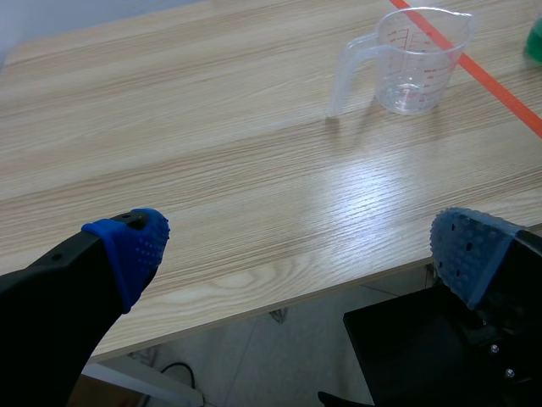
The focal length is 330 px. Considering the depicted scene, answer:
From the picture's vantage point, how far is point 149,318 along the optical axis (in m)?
0.274

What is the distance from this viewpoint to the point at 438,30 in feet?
1.177

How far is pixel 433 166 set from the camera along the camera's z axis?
339 millimetres

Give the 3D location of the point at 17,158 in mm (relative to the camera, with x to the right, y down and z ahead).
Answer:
(-318, -64, 409)

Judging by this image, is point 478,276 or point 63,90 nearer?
point 478,276

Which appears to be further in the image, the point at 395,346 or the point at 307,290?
the point at 395,346

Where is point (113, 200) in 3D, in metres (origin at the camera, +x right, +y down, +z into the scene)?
(-0.171, -0.010, 0.354)

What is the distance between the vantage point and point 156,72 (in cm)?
49.1

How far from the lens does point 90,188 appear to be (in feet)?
1.203

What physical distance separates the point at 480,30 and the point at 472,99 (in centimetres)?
16.2

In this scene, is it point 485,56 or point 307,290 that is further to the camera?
point 485,56

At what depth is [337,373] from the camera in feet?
2.959

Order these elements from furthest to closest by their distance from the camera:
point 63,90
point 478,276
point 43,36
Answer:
point 43,36, point 63,90, point 478,276

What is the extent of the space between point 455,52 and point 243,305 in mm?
305

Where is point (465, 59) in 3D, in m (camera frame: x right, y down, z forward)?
(0.253, -0.198, 0.435)

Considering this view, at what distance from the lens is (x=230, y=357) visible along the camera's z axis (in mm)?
954

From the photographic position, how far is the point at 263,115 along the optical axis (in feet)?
1.345

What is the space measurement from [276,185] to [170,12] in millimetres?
466

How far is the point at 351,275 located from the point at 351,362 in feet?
2.447

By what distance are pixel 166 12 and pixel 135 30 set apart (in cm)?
7.2

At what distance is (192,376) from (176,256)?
773 mm

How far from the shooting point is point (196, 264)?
11.80 inches

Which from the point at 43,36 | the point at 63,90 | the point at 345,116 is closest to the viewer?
the point at 345,116
